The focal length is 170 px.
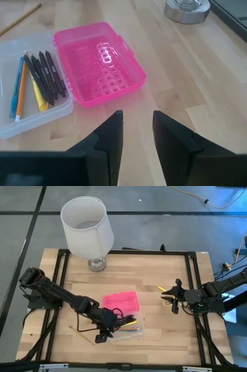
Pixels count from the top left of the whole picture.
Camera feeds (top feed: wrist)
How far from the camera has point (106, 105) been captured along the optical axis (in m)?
0.303

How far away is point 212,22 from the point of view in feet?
1.574

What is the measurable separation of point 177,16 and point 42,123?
1.429 feet

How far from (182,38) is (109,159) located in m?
0.437

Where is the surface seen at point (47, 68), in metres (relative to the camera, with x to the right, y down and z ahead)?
(-0.155, -0.049, 0.336)

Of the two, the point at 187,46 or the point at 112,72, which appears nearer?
the point at 112,72

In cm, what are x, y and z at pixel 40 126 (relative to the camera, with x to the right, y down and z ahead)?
(-13.8, 5.5, 27.5)

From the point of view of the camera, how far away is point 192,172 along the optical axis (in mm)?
58

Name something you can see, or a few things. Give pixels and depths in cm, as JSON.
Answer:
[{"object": "tan pencil", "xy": [17, 20], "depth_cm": 46.5}]

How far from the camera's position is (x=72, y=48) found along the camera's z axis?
0.388 m

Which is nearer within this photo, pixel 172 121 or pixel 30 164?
pixel 30 164

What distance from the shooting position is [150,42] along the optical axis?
418 mm

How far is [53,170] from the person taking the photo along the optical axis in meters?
0.034

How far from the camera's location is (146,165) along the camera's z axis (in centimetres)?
24.1

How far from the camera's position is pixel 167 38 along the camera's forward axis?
16.92 inches

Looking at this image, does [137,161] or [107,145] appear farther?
[137,161]

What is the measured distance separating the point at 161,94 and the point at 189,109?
0.056 m

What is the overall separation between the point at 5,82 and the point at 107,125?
0.335m
